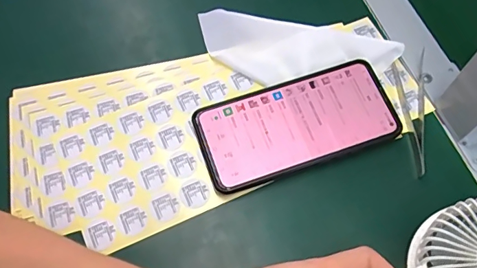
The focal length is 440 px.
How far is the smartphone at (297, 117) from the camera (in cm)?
36.3
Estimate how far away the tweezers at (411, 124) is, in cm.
37.7
